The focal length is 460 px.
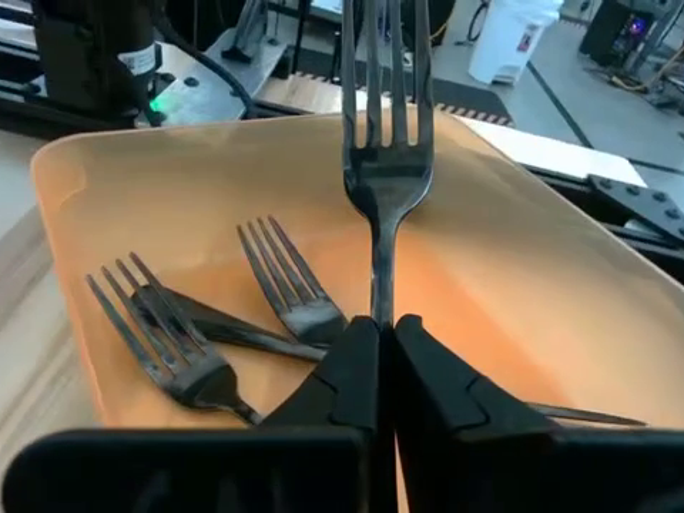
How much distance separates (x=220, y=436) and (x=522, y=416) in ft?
0.146

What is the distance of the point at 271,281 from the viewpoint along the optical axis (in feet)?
0.823

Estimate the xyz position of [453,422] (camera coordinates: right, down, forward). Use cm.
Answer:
(1.5, 2.2, 6.1)

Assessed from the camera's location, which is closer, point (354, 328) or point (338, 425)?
point (338, 425)

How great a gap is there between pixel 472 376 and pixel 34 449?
5.9 centimetres

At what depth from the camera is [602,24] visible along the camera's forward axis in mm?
3424

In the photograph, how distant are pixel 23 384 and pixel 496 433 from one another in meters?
0.205

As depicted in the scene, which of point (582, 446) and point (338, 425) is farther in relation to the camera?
point (338, 425)

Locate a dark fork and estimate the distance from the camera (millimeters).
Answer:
(384, 157), 123 millimeters

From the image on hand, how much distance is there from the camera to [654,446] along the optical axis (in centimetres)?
3.4

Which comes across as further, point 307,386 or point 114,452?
point 307,386

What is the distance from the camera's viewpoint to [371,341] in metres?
0.089

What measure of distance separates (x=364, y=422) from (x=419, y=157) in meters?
0.080

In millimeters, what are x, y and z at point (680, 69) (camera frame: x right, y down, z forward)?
(2350, -1301, 3205)

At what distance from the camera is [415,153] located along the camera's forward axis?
0.123m

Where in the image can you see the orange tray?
(617, 298)

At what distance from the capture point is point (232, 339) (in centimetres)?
22.6

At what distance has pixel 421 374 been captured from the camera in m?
0.075

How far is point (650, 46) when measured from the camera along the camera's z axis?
10.803 feet
